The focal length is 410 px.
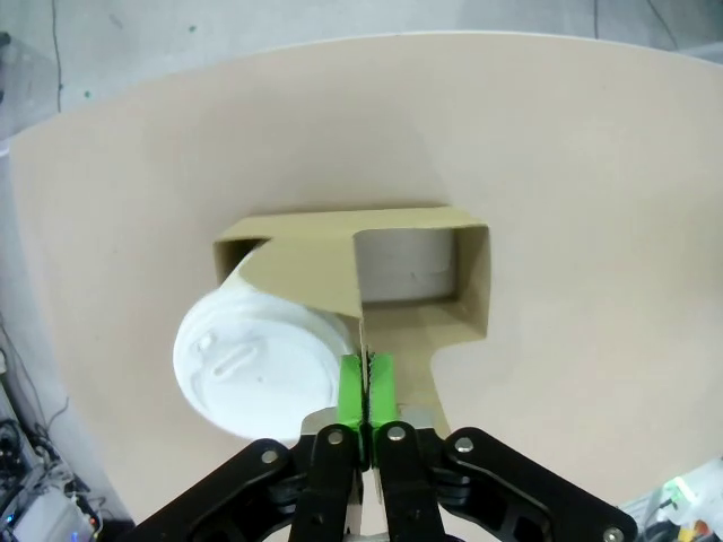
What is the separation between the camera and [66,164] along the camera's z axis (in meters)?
0.32

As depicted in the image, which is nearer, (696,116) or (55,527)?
(696,116)

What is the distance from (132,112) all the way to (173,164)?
6.7 cm

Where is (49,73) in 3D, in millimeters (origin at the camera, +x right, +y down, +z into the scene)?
(-1155, -752, 1060)

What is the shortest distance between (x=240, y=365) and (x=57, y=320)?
12.51 inches

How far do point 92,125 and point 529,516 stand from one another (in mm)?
422

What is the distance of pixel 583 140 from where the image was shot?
0.33 meters

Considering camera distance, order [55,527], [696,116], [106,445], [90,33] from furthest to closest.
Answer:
[55,527] → [90,33] → [106,445] → [696,116]

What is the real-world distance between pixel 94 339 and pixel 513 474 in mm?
419

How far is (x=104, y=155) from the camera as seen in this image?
31.7cm

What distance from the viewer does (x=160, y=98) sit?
308 mm

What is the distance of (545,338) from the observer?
374mm

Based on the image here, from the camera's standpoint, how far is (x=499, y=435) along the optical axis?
40.1 centimetres

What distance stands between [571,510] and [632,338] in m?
0.40

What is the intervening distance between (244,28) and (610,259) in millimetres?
1204

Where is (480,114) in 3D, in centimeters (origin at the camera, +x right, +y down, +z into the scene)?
(10.2, -13.8, 32.1)

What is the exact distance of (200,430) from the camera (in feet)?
1.28

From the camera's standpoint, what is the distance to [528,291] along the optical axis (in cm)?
36.2

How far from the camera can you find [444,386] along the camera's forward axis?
0.38 metres

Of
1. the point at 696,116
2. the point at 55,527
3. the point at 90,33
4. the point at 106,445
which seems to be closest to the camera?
the point at 696,116

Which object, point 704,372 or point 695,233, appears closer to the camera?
point 695,233

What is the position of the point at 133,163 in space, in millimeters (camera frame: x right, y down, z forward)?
(-205, -103, 321)

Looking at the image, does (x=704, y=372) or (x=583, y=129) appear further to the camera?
(x=704, y=372)
